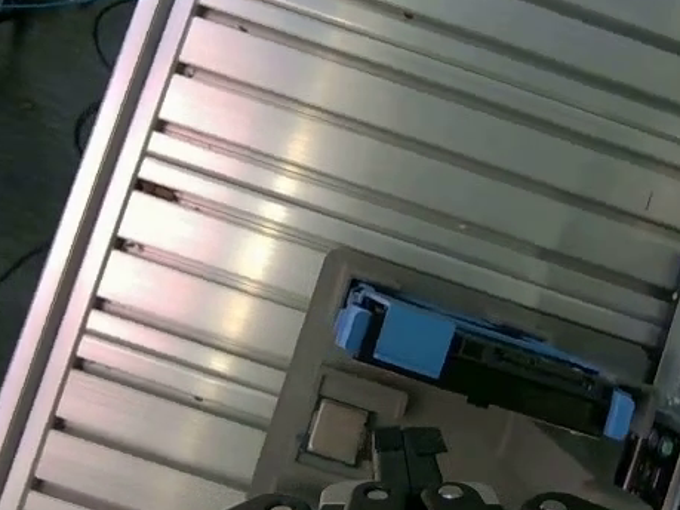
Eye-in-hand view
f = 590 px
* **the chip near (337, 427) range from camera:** 36.2 centimeters
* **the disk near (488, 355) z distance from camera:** 22.3 centimeters
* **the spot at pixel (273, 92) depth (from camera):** 38.2 centimeters
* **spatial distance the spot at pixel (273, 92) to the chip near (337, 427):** 21.6 centimeters
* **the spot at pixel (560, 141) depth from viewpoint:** 37.8 centimeters
